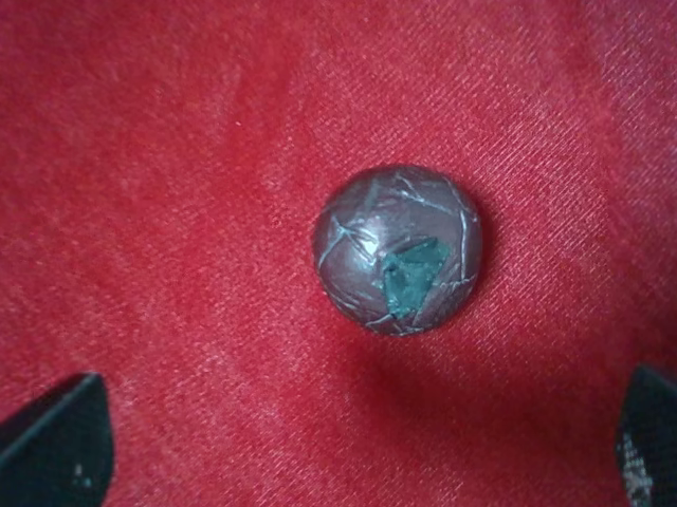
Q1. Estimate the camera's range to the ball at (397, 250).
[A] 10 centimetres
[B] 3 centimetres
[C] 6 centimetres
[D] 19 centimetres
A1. D

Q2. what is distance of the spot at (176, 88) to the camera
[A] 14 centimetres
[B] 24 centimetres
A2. B

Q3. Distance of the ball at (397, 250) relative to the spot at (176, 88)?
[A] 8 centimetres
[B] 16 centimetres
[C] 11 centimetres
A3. C

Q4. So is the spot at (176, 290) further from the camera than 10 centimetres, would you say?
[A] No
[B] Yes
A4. B

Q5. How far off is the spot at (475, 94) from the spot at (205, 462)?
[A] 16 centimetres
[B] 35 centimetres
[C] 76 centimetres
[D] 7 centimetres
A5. A

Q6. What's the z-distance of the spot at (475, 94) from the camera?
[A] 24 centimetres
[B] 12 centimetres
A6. A

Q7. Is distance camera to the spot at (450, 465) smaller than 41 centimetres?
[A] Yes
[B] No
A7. A

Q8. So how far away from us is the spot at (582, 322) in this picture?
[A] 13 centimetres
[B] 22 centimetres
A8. B

